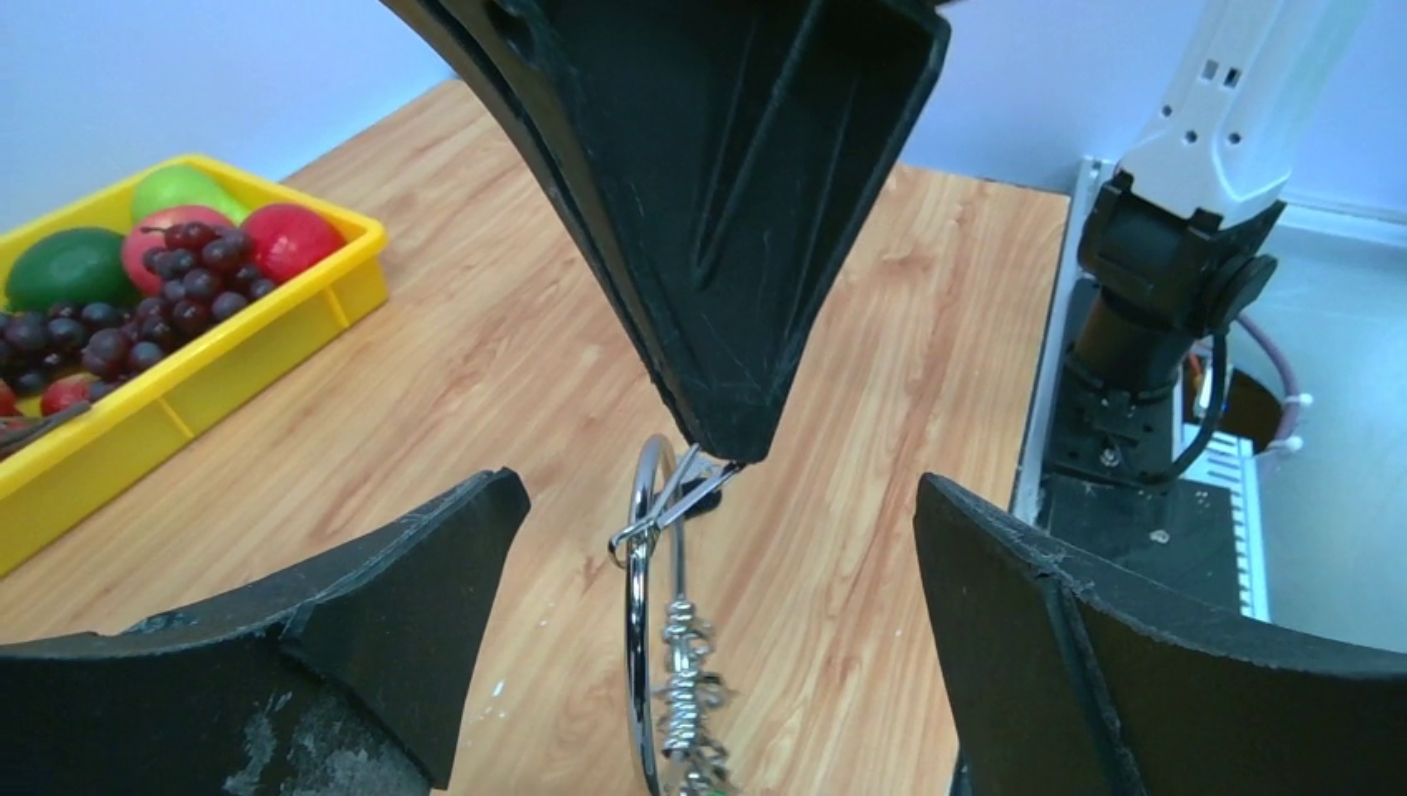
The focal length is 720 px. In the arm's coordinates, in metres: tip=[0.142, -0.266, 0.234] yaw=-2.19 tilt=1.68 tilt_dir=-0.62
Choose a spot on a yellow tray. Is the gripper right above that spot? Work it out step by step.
Yellow tray: at (70, 471)
Where the gripper would land: (709, 488)
Offset right in the image ≈ -0.371 m
Offset up in the image ≈ 0.162 m
Image right, in the arm's axes = (cos(yaw), sin(yaw)) = (cos(-2.19), sin(-2.19)) = (-0.580, -0.814)
Image up, in the arm's axes = (-sin(yaw), cos(yaw)) = (0.814, -0.580)
Move = offset right · image right + offset up · image up = -0.371 · (-0.580, -0.814) + 0.162 · (0.814, -0.580) = (0.347, 0.208) m
Target = tip + move = (0.142, -0.266) + (0.347, 0.208) = (0.489, -0.058) m
Distance to move = √(0.347² + 0.208²) = 0.405 m
Lined up (within 0.02 m)? 0.405 ≥ 0.02, so no
